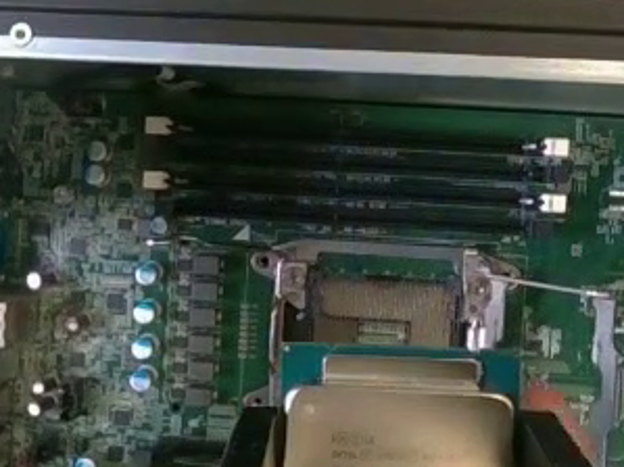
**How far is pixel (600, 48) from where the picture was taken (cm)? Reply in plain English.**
The camera is separated from pixel (600, 48) by 16 cm.

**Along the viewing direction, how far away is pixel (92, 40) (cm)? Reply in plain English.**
Relative to the camera, pixel (92, 40) sits at a depth of 17 cm.

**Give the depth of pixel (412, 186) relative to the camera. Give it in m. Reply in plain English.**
Pixel (412, 186) lies at roughly 0.31 m from the camera.

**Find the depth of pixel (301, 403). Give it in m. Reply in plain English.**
Pixel (301, 403) is at a depth of 0.14 m.

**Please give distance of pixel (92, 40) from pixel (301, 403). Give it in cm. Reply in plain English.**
The segment joining pixel (92, 40) and pixel (301, 403) has a length of 9 cm.

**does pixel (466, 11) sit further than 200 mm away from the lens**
No

